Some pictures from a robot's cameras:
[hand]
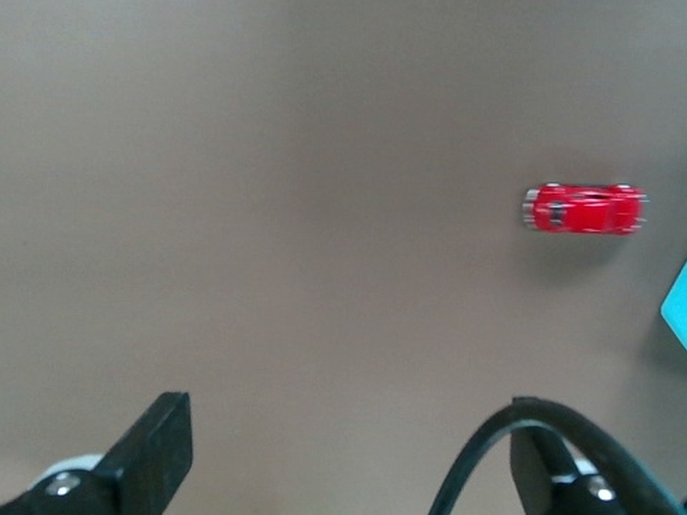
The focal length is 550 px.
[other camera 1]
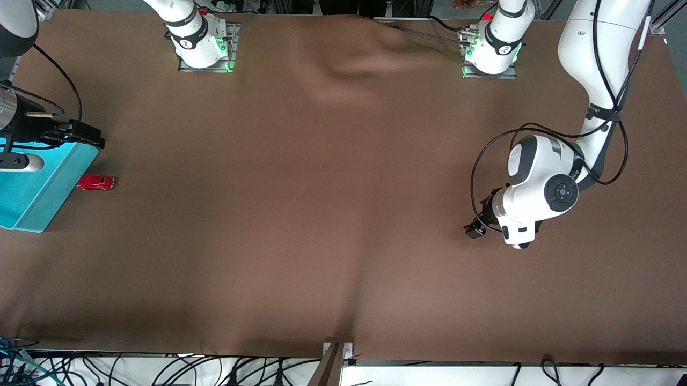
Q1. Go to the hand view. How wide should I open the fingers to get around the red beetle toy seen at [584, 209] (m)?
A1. 0.045

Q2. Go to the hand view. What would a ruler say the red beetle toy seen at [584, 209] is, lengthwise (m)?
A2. 0.106

